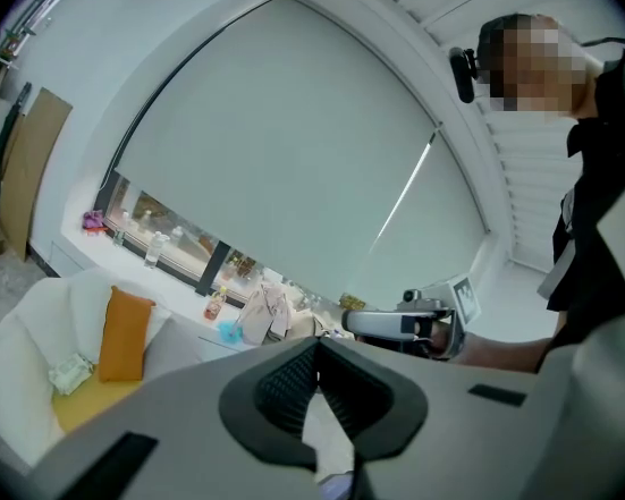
Q: Measure how far the spot at pixel (393, 280) and the spot at pixel (399, 257) are from each other. Use cm.
A: About 20.5 centimeters.
Q: Find the distance between the spot at pixel (399, 257) and the camera. Use cm.
A: About 133.8 centimeters.
Q: How far is the spot at pixel (393, 280) from me, looking through this camera? Use cm.
A: About 137.0 centimeters.
Q: what is distance between the spot at pixel (397, 111) and the spot at pixel (236, 342)
Use cm.
A: About 195.9 centimeters.
Q: For the log: distance between the spot at pixel (327, 277) and the spot at pixel (196, 178)? Use cm.
A: About 100.7 centimeters.
Q: whats closer to the camera the spot at pixel (196, 178) or the spot at pixel (327, 277)
A: The spot at pixel (196, 178).
